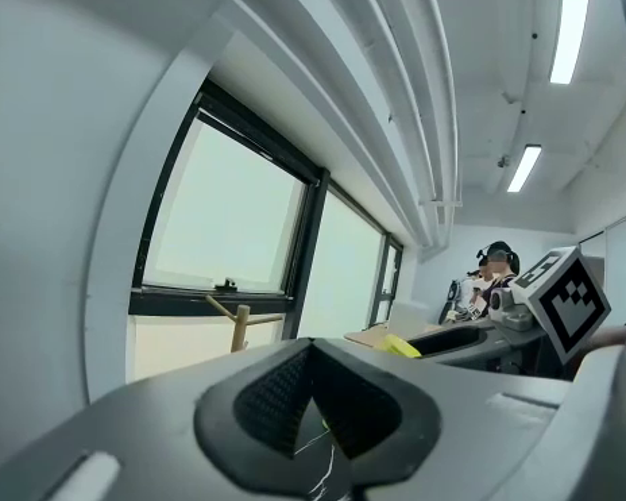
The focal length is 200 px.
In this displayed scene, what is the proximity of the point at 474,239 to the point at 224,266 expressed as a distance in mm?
4633

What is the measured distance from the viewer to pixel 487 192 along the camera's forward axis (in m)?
3.54

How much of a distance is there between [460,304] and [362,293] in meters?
2.10

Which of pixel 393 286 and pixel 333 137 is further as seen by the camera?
pixel 393 286

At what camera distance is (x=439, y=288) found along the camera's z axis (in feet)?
12.20

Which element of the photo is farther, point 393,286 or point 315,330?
point 393,286

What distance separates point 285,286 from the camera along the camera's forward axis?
4.027 feet

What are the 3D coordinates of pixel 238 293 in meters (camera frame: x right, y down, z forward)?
(-0.367, 0.215, 0.958)

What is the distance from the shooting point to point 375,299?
2.63m

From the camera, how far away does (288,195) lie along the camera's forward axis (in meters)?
1.20

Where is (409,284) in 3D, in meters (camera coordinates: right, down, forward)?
(1.663, 0.595, 3.314)

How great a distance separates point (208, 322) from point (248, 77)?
3.478 ft

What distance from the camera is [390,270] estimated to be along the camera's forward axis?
3155 millimetres

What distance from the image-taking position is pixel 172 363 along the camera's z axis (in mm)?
724

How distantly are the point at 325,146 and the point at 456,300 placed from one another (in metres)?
3.51

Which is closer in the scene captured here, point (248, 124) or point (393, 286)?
point (248, 124)

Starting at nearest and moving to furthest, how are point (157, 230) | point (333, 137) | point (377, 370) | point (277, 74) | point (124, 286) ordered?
point (377, 370), point (124, 286), point (277, 74), point (157, 230), point (333, 137)

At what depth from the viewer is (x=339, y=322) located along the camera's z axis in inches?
76.36

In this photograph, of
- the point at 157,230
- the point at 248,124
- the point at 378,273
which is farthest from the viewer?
the point at 378,273

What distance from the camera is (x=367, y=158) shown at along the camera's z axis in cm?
123.3

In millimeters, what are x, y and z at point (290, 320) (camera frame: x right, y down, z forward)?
(-136, 432, 1215)

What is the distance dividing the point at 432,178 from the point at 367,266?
1217 millimetres

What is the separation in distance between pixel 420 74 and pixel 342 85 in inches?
15.22
